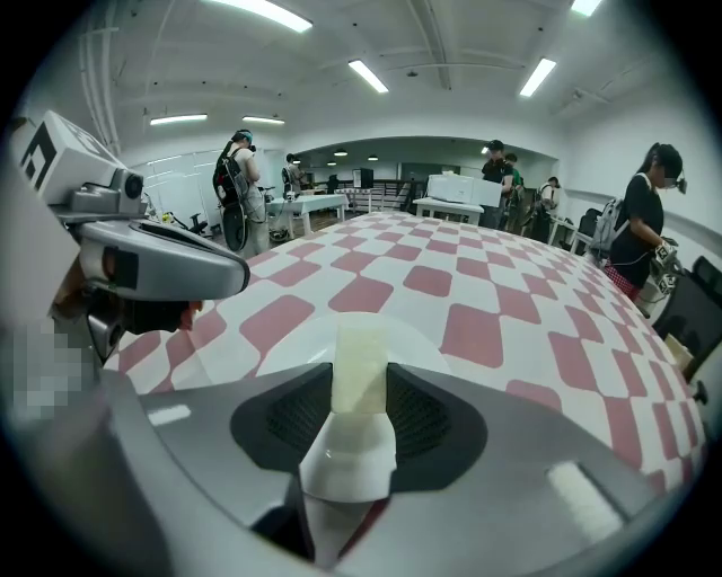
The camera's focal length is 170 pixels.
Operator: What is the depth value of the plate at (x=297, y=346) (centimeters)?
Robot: 14.6 cm
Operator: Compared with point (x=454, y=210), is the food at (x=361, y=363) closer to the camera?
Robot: yes
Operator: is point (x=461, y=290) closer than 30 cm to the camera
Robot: yes
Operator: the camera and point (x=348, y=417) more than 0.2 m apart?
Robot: no
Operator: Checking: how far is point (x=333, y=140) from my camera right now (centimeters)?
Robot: 401.9 cm
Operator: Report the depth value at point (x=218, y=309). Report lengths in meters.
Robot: 0.200 m
